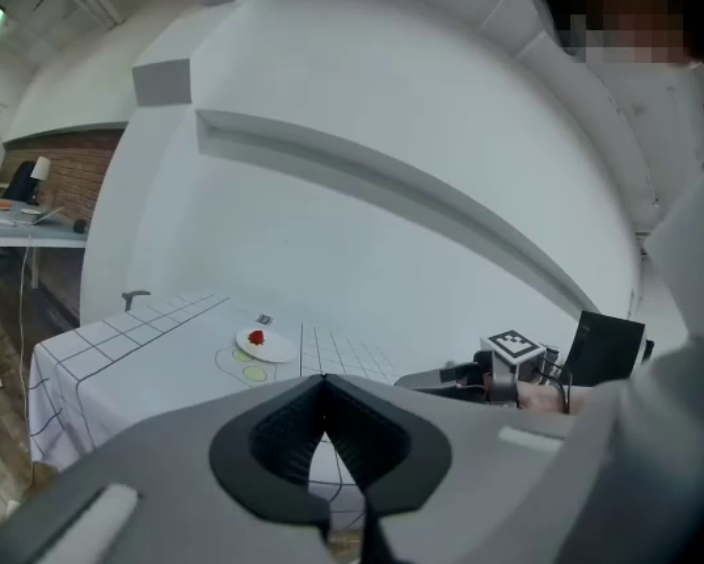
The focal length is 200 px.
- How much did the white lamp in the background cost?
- The photo can't show what the lamp cost.
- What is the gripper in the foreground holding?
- The gripper in the foreground isn't holding anything.
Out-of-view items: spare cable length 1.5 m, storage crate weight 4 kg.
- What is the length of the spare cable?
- 1.5 m
- Guess how far the plate at <266, 341> is from the lens.
- The plate at <266, 341> sits about 428 mm away.
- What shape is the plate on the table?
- The plate is round.
- The point at <232, 373> and the point at <375, 333>: which is further from the camera?
- The farther one is the point at <375, 333>.
